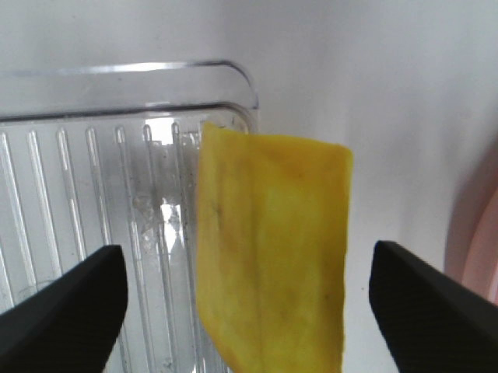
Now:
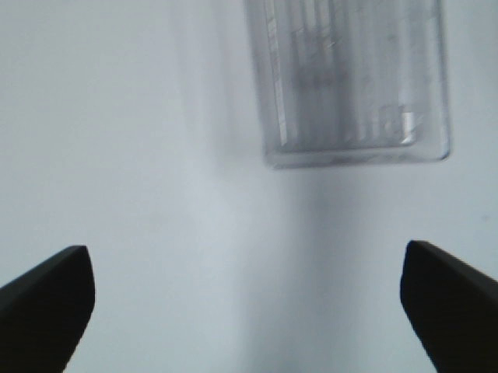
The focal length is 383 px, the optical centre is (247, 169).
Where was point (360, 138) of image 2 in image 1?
out of view
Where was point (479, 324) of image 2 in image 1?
on the gripper
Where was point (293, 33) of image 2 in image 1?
out of view
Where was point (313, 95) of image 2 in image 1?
out of view
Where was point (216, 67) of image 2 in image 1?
out of view
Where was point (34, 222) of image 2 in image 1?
out of view
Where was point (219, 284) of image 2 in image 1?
out of view
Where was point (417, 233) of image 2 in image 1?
out of view
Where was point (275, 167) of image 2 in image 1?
out of view
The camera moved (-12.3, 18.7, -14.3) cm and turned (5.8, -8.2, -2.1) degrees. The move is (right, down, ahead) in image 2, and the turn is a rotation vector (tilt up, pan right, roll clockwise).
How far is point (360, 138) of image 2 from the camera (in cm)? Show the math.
Same point in image 1: out of view, so can't triangulate
Depth ~ 32.2 cm
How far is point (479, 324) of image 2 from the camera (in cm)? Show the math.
Same point in image 1: it moves with the camera, so can't triangulate
Depth ~ 8.6 cm
